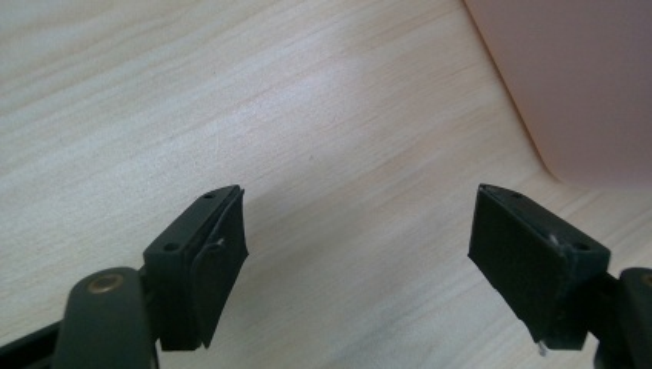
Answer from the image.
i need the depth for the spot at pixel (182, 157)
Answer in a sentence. The camera is separated from the spot at pixel (182, 157) by 0.120 m.
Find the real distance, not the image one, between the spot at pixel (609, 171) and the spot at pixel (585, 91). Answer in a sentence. The distance separating the spot at pixel (609, 171) and the spot at pixel (585, 91) is roughly 0.033 m.
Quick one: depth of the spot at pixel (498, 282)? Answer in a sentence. The spot at pixel (498, 282) lies at roughly 0.088 m from the camera.
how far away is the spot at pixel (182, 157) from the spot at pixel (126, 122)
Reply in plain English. Straight-line distance, the spot at pixel (126, 122) to the spot at pixel (182, 157): 0.022 m.
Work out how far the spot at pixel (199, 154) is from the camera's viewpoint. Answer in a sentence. From the viewpoint of this photo, the spot at pixel (199, 154) is 0.121 m away.
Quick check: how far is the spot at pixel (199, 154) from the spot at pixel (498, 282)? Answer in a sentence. The direct distance between the spot at pixel (199, 154) and the spot at pixel (498, 282) works out to 0.105 m.
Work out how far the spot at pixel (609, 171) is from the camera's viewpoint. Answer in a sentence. Relative to the camera, the spot at pixel (609, 171) sits at a depth of 0.125 m.
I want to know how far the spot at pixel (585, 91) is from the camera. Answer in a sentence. The spot at pixel (585, 91) lies at roughly 0.118 m from the camera.
